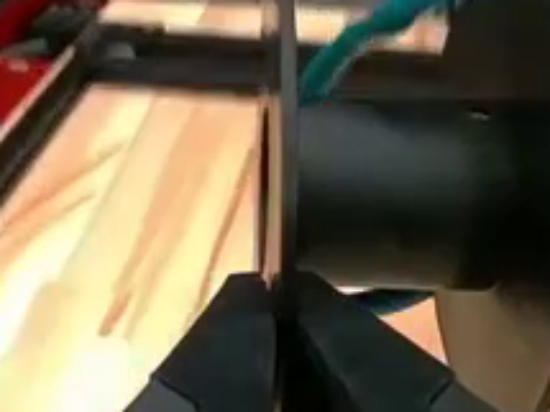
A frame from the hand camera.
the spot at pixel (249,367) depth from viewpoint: 8 centimeters.
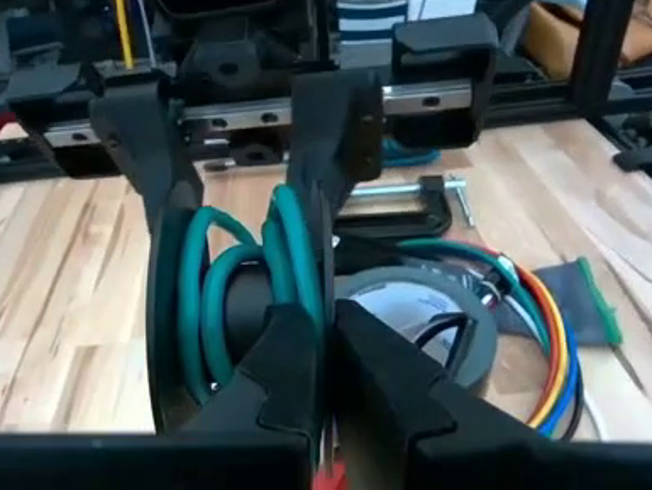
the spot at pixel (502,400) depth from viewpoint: 38 centimeters.
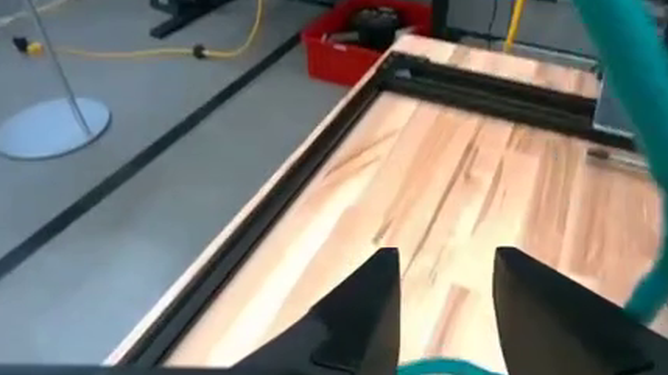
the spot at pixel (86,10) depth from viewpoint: 296 centimeters.
